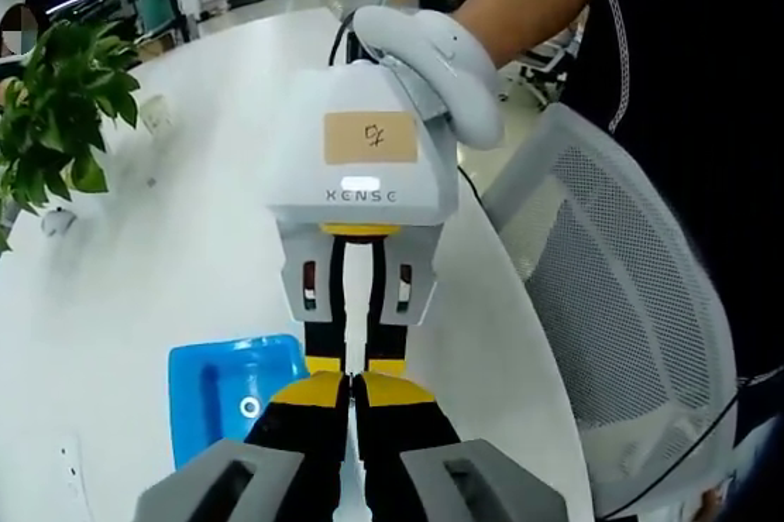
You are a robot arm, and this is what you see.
> Measure the tan sticker for me, longest side.
around 2.5 cm
> Tell me the distance between the camera and the tan sticker.
around 7.8 cm
